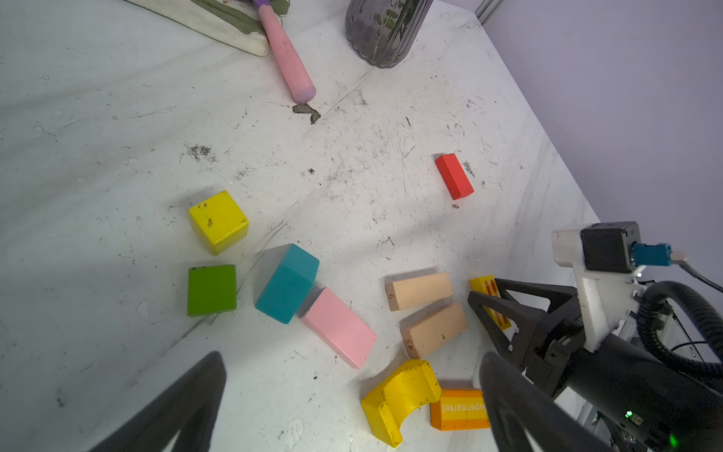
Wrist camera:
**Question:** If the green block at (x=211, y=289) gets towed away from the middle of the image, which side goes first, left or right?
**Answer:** left

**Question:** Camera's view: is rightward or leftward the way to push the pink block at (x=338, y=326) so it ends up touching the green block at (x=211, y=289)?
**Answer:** leftward

